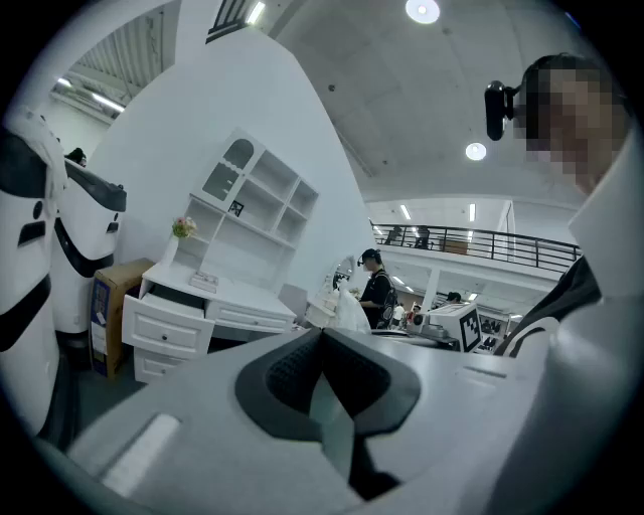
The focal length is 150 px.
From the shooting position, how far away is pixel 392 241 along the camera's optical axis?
539.8 centimetres

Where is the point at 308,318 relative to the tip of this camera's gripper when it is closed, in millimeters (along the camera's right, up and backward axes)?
(-195, -775, -1795)

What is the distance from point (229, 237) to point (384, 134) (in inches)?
198.25

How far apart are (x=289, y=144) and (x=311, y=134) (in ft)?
1.373

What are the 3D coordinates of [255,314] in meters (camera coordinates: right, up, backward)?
(-0.452, -0.394, -0.929)

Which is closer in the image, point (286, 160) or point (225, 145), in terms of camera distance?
point (225, 145)

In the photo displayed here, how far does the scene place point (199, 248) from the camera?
3.731 feet

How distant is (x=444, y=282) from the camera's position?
13.144 feet

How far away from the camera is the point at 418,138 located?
3.302 meters

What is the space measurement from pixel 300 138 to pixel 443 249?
480.3 cm

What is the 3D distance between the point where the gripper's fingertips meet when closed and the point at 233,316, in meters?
0.974

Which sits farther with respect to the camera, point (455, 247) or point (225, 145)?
point (455, 247)

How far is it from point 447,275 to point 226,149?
5276 mm

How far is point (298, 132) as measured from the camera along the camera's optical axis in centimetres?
154.7

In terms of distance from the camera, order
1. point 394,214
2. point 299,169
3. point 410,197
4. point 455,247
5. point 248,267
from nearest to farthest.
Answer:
point 248,267, point 299,169, point 455,247, point 410,197, point 394,214

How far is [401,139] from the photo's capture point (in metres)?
3.576

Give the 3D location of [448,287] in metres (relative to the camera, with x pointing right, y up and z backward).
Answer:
(4.163, -1.050, -4.132)

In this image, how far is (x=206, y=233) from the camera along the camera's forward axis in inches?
45.02

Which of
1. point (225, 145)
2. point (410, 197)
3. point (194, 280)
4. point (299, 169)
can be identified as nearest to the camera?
point (194, 280)

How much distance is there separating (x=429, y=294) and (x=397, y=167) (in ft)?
14.267

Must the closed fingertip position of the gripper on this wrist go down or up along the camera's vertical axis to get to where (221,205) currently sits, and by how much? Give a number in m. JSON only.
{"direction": "up", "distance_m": 0.433}

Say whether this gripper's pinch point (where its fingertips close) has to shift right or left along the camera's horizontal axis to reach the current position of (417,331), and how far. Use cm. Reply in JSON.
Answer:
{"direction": "right", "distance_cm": 13.7}

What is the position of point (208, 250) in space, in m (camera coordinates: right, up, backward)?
(-0.867, 0.035, -0.998)

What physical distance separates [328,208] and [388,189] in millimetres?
4189

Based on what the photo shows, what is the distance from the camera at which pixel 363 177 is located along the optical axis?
546.3cm

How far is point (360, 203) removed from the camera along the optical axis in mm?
2519

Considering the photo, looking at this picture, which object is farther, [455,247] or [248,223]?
[455,247]
